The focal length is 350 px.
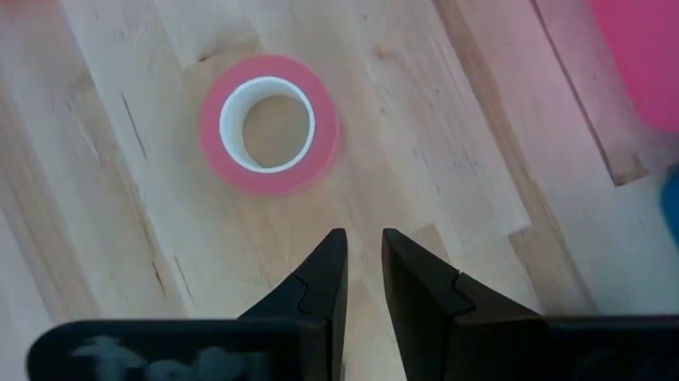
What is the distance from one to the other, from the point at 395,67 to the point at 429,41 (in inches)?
0.81

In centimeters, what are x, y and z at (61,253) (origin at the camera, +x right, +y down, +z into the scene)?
(-14.7, 3.4, 18.3)

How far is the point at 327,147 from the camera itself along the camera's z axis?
0.492 ft

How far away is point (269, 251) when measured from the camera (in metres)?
0.176

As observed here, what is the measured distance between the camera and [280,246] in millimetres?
175

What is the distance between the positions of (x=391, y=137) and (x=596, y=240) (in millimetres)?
109

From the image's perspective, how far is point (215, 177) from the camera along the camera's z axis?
0.178 metres

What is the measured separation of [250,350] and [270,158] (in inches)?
5.75

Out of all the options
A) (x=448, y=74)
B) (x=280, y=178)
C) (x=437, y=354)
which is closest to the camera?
(x=437, y=354)

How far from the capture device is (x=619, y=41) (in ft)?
0.538

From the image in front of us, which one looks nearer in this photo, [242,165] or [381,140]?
[242,165]

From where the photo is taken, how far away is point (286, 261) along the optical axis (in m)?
0.175

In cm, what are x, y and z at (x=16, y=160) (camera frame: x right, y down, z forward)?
(-17.3, -1.6, 18.5)

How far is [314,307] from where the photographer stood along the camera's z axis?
0.062 metres

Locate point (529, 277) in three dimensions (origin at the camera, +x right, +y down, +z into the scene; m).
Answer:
(0.091, 0.042, 0.167)

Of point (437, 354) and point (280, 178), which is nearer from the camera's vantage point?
point (437, 354)

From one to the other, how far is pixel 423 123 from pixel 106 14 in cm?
17.5

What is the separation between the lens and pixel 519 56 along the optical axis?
0.549 feet

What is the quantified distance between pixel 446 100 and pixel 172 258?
0.522ft

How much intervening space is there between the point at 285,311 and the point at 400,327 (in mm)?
47

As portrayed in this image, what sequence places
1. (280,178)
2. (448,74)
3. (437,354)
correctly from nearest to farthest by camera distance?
(437,354) < (280,178) < (448,74)

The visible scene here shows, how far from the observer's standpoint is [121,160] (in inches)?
7.13

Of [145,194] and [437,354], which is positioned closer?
[437,354]
